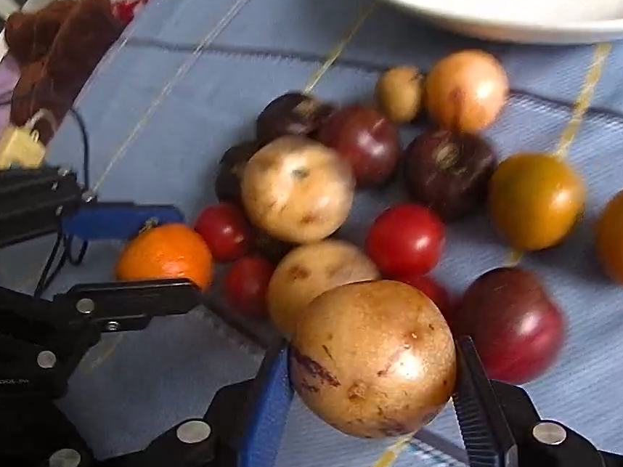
- distance from camera to the orange at (171, 249): 17.6 centimeters
- distance from camera to the brown fruit at (372, 351): 10.1 centimeters
- the brown fruit at (372, 351) grip opening: 4.1 centimeters
